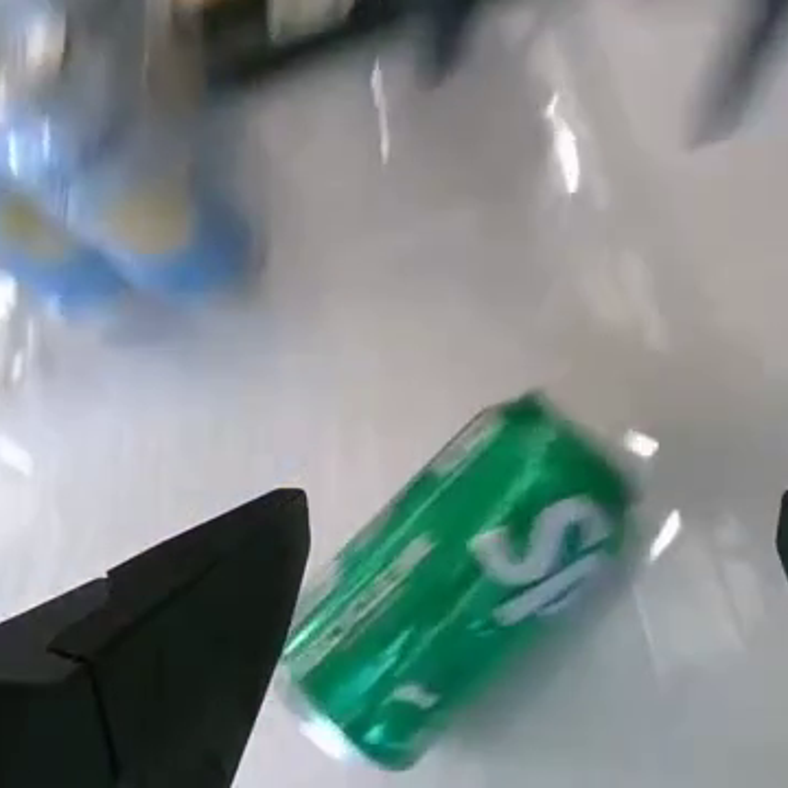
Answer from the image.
Q1. From the wrist camera view, how far is the green can near (491, 546) from the fingertips?
A1. I estimate 0.103 m.

